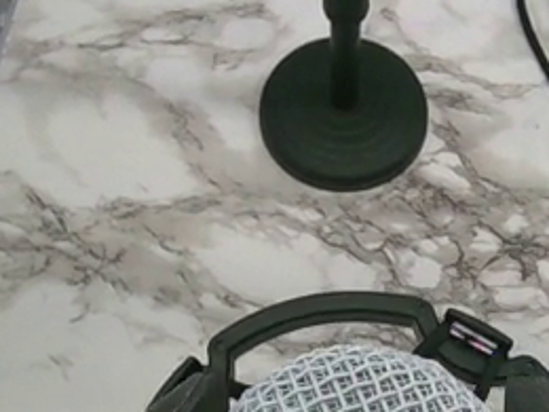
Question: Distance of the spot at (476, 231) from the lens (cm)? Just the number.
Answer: 51.5

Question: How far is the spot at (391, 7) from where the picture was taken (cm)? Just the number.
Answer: 59.1

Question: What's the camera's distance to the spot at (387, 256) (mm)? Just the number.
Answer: 512

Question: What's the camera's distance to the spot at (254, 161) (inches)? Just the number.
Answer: 21.5

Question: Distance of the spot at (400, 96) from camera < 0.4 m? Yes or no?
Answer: No.

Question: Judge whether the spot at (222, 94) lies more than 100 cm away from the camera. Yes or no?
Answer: No.

